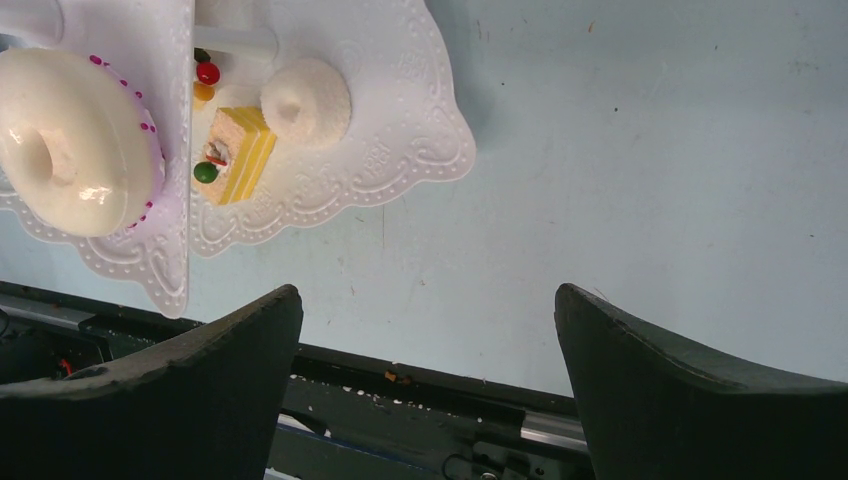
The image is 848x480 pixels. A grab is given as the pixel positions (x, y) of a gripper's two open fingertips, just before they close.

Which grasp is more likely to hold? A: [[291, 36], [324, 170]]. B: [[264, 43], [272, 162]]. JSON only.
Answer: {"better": "A", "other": "slips"}

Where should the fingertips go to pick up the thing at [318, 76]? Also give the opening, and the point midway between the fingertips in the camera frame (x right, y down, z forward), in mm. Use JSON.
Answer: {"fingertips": [[308, 40], [318, 164]], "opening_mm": 77, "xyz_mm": [-75, -88, 279]}

